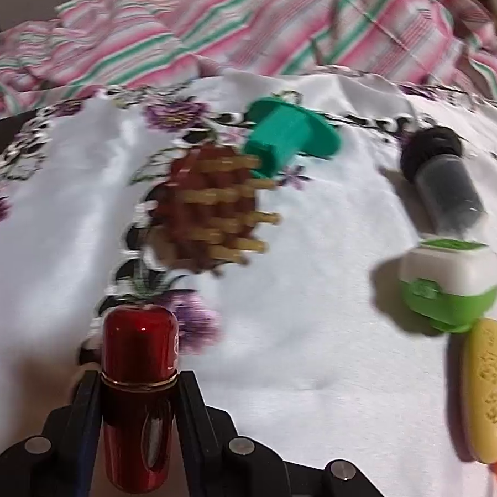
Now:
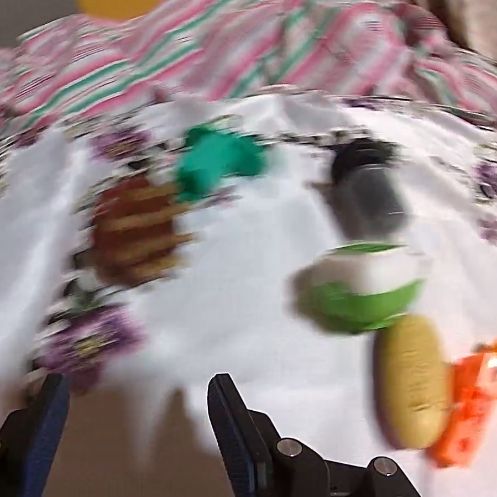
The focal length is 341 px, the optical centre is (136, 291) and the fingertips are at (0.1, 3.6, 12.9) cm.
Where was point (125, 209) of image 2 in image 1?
[199, 180]
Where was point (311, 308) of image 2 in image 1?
[393, 306]
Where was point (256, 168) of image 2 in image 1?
[330, 148]
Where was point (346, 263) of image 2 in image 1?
[439, 259]
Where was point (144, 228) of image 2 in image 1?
[220, 204]
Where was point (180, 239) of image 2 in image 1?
[260, 218]
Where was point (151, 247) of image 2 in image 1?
[228, 226]
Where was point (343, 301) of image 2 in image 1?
[434, 301]
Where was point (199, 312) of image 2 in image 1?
[277, 303]
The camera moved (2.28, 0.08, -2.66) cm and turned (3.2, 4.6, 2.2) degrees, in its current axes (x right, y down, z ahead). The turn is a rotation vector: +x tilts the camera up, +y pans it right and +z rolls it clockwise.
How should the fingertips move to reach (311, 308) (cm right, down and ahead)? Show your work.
In image 1: (393, 306)
Lens distortion: too large to triangulate
Depth ≈ 18.1 cm
Right of the camera ≈ 10.3 cm
Down from the camera ≈ 1.0 cm
From the fingertips = (right, down, depth) − fingertips = (10.3, 1.0, 18.1) − (0.1, 3.6, 12.9) = (10.2, -2.6, 5.2) cm
If I closed now, would that point be between the fingertips? no
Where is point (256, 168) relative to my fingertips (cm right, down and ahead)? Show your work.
In image 1: (330, 148)
Lens distortion: too large to triangulate
Depth ≈ 24.0 cm
Right of the camera ≈ 9.2 cm
Down from the camera ≈ -9.5 cm
From the fingertips = (right, down, depth) − fingertips = (9.2, -9.5, 24.0) − (0.1, 3.6, 12.9) = (9.1, -13.1, 11.1) cm
If I closed now, would that point be between the fingertips? no
